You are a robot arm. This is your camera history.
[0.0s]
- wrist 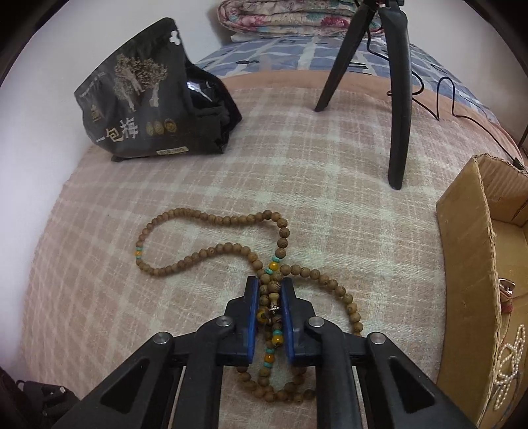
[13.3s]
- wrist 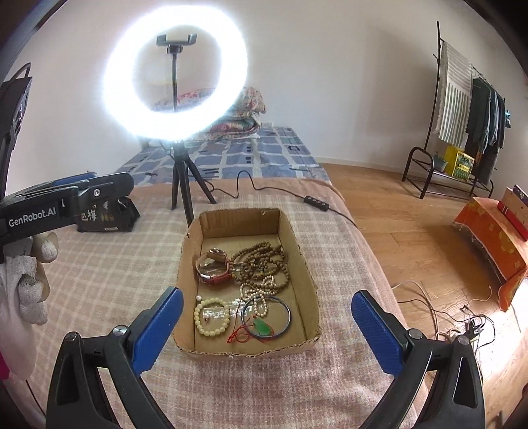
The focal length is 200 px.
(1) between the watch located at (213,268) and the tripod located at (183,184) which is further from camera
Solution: tripod
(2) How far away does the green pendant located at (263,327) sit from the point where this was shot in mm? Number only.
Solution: 258
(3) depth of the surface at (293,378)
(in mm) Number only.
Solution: 206
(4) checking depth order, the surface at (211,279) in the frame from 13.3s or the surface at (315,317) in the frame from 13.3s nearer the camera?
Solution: surface at (315,317) in the frame from 13.3s
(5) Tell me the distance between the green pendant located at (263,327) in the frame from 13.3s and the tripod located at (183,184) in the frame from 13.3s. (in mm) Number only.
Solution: 320
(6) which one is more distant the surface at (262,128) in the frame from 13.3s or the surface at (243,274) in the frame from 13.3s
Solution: surface at (262,128) in the frame from 13.3s
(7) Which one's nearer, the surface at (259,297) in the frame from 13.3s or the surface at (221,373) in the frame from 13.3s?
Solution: surface at (221,373) in the frame from 13.3s
